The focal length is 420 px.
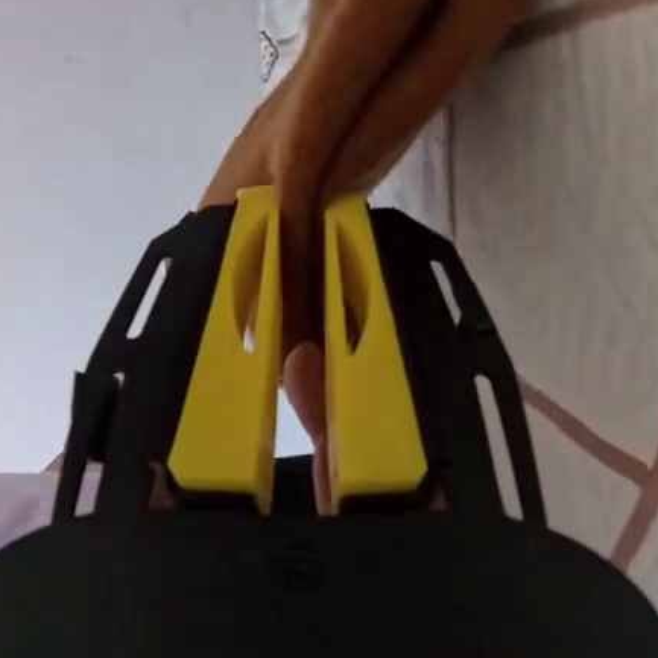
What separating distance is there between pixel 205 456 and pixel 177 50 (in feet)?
3.485

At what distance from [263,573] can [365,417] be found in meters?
0.031

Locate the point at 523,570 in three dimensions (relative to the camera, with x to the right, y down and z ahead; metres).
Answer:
(0.027, 0.034, 0.051)

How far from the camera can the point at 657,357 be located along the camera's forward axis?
0.177m

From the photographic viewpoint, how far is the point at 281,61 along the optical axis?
795mm

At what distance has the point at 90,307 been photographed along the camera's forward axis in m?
0.944

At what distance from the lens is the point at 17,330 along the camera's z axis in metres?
0.918

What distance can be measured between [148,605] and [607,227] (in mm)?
240

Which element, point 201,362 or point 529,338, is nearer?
point 201,362

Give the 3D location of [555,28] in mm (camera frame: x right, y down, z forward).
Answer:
(135, -164, 182)

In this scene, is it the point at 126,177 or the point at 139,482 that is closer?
the point at 139,482

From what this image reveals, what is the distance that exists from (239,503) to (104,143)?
3.353 feet

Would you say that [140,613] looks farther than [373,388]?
No

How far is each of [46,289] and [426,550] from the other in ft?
3.627

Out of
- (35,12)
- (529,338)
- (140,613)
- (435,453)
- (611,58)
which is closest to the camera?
(140,613)

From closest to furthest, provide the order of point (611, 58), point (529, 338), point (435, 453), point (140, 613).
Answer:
point (140, 613) < point (435, 453) < point (611, 58) < point (529, 338)

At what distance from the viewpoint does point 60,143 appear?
2.587 ft

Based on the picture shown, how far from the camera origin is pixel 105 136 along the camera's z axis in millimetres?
824

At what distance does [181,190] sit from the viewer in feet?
3.064

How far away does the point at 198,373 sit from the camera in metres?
0.075

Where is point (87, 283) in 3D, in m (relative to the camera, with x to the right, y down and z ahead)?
(-0.588, -0.093, 0.923)

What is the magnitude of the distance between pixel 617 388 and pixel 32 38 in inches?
46.48

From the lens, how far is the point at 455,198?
1.093 feet
